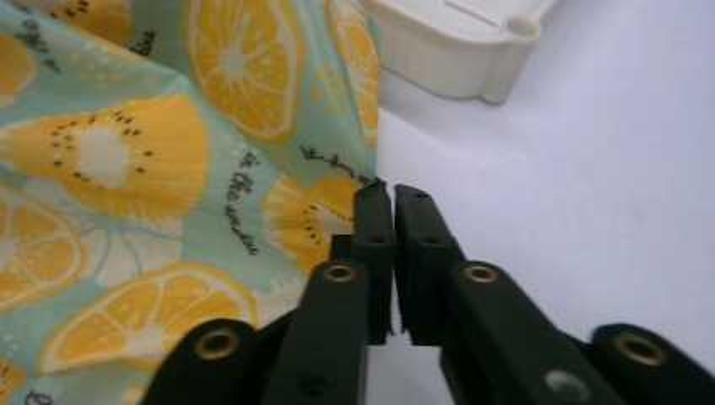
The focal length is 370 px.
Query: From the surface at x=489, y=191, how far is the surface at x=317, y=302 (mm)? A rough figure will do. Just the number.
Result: 115
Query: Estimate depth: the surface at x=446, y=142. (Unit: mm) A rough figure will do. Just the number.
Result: 168
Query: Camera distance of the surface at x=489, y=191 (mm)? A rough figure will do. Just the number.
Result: 156
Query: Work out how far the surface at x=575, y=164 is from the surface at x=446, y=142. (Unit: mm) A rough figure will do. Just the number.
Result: 58
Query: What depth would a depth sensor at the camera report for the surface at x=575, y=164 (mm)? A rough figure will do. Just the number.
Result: 163
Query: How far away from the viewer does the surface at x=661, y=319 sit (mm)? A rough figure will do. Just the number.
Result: 131
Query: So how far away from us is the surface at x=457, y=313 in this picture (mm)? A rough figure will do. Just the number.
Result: 66
